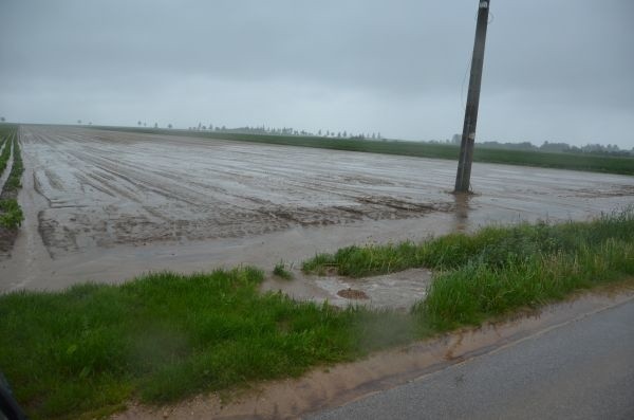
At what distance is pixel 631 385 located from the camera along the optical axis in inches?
154

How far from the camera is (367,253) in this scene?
7426mm

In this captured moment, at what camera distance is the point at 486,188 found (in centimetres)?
2012

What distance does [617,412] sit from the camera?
3.50m

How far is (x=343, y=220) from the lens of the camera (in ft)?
36.8

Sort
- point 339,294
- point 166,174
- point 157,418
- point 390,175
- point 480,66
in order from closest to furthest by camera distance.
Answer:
point 157,418 → point 339,294 → point 480,66 → point 166,174 → point 390,175

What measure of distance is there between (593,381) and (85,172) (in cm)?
1910

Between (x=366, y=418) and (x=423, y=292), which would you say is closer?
(x=366, y=418)

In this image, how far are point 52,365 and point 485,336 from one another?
14.2 feet

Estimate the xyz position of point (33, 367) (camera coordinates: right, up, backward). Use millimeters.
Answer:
(-2346, -1302, -3613)

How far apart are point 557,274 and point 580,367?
2756 mm

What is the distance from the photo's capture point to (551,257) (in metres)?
7.31

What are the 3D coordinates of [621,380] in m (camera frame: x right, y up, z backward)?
(2.80, -1.56, -4.01)

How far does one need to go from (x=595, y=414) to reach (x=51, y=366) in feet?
14.6

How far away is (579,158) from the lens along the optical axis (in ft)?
244

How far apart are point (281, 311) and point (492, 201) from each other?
13.1 m

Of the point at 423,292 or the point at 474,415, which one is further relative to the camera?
the point at 423,292

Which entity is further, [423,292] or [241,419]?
[423,292]

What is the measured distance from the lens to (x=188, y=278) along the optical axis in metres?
5.92

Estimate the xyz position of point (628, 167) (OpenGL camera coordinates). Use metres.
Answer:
(36.09, 4.90, -50.69)

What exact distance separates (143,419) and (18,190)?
12.6 meters

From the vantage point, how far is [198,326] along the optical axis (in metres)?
4.38

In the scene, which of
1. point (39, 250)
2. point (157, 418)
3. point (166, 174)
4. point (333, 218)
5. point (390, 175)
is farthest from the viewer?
point (390, 175)
